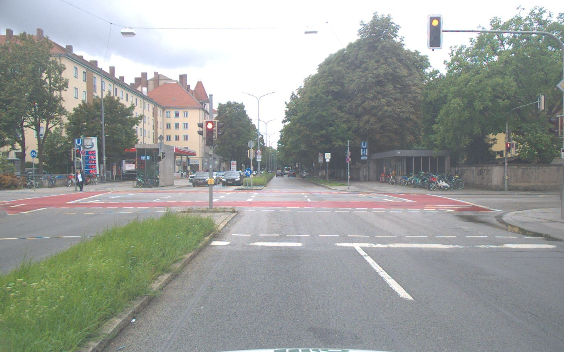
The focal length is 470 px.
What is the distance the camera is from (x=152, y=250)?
258 inches

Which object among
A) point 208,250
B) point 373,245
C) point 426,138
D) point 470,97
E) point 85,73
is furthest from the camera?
point 85,73

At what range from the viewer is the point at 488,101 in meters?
31.9

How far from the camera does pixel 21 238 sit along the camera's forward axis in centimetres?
1120

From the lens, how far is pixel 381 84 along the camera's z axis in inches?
2290

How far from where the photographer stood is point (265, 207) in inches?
756

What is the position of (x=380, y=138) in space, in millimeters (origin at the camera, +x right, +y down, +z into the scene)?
(10726, -3740, 54061)

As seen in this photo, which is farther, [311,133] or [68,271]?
[311,133]

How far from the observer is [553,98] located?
3452cm

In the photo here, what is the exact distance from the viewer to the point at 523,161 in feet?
115

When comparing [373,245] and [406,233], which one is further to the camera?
[406,233]

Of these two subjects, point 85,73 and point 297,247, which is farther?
point 85,73

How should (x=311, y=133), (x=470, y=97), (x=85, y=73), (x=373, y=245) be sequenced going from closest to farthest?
(x=373, y=245)
(x=470, y=97)
(x=311, y=133)
(x=85, y=73)

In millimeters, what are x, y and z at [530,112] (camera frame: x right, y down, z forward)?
(18296, -4371, 35634)

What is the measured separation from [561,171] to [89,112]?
51.0 meters

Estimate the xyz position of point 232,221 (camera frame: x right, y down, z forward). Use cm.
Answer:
(-158, 135, 1393)

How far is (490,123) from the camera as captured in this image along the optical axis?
3537 cm

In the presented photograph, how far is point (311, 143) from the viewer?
188 ft

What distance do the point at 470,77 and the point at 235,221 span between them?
2664 cm

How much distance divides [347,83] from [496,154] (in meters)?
23.1

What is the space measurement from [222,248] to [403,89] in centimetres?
5042

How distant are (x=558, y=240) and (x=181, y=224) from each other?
809 centimetres

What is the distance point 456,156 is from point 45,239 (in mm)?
38587
